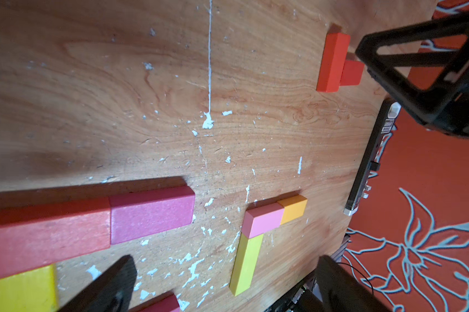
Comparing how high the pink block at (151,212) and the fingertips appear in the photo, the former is higher.
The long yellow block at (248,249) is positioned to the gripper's right.
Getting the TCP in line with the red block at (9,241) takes 107 millimetres to the left and 13 millimetres up.
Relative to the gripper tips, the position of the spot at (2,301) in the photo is lower.
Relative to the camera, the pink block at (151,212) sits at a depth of 133 millimetres.
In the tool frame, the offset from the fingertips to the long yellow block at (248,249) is 30 millimetres to the right, 112 millimetres down and 98 millimetres forward.
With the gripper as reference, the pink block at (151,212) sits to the left.
